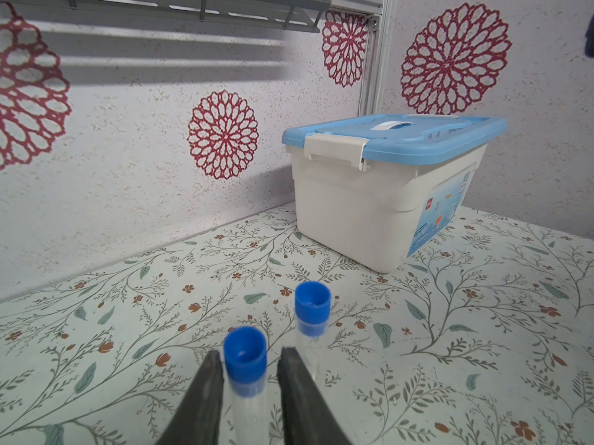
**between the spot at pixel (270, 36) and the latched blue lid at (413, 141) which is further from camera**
spot at pixel (270, 36)

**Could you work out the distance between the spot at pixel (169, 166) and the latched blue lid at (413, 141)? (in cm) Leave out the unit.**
40.6

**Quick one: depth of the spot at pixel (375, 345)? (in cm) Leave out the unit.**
29.0

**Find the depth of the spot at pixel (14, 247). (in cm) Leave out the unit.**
31.8

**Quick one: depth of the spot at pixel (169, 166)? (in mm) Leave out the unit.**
453

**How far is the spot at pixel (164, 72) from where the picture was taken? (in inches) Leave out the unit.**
15.7

